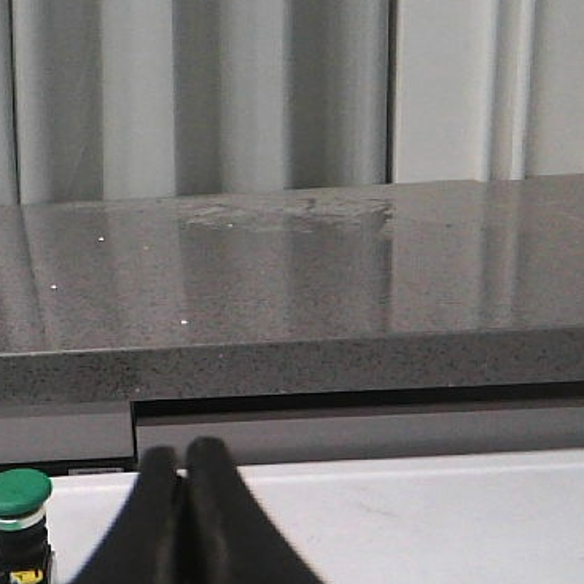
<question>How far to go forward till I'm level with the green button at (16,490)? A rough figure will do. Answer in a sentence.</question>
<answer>Ignoring sideways offset, the green button at (16,490) is ahead of the fingertips along the tool axis by 24 cm.</answer>
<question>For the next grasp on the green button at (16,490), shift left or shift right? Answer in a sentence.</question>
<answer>For alignment with the green button at (16,490), the direction of travel is left.</answer>
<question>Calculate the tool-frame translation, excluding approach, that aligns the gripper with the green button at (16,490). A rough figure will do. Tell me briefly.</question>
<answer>Go 9 cm to the left and 17 cm down.</answer>
